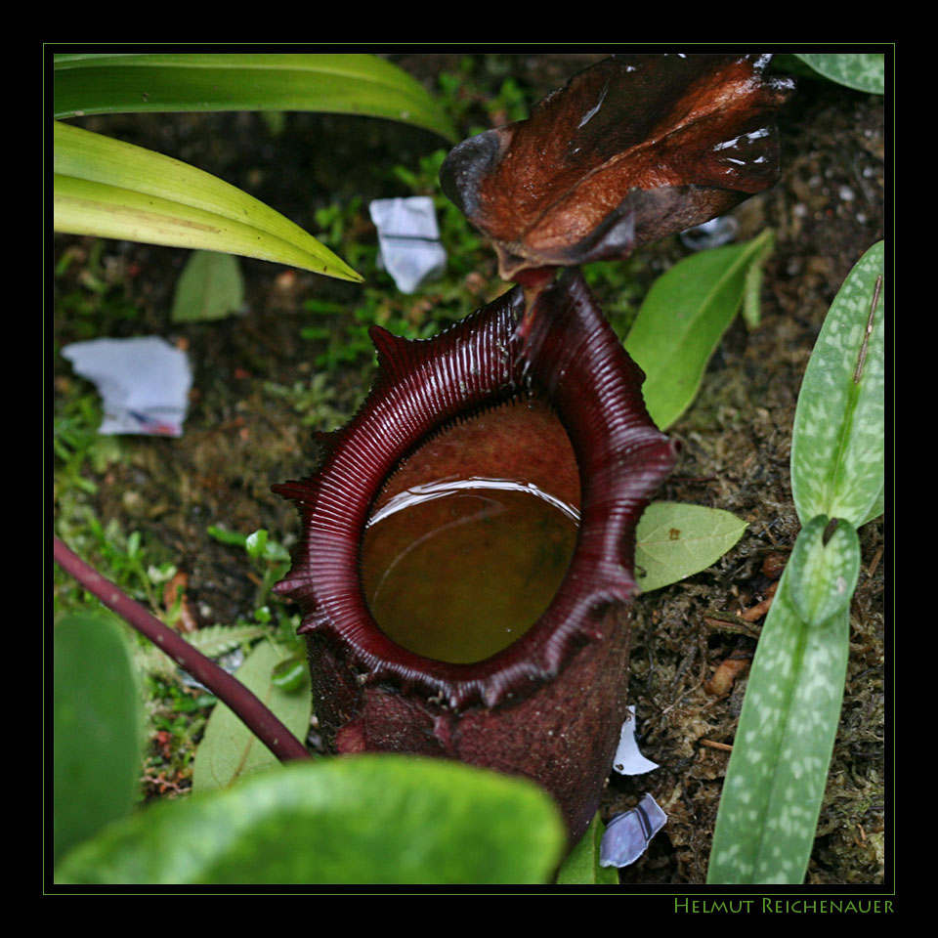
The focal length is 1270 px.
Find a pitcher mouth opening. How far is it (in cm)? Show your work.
Position in the image: (449, 400)
Opposite edges: (356, 669), (598, 310)
Size in the image = sqrt((598 - 356)^2 + (669 - 310)^2) = 433 px
Physical size: about 9.3 cm
Depth = focal length * physical size / size in the image = 1270 * 9.3 / 433 = 27.3 cm
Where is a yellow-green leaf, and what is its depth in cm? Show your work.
Position in the image: (170, 206)
Opposite edges: (56, 165), (358, 277)
Size in the image = sqrt((358 - 56)^2 + (277 - 165)^2) = 322 px
Physical size: about 7.3 cm
Depth = focal length * physical size / size in the image = 1270 * 7.3 / 322 = 28.8 cm
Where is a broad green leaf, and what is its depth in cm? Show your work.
Position in the image: (338, 830)
Opposite edges: (61, 865), (557, 818)
Size in the image = sqrt((557 - 61)^2 + (865 - 818)^2) = 498 px
Physical size: about 8.0 cm
Depth = focal length * physical size / size in the image = 1270 * 8.0 / 498 = 20.4 cm
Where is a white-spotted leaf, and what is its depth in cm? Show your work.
Position in the image: (781, 749)
Opposite edges: (751, 881), (787, 568)
Size in the image = sqrt((787 - 751)^2 + (881 - 568)^2) = 315 px
Physical size: about 6.6 cm
Depth = focal length * physical size / size in the image = 1270 * 6.6 / 315 = 26.6 cm
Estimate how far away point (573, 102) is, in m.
0.270
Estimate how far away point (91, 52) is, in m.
0.302
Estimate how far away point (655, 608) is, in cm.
32.0
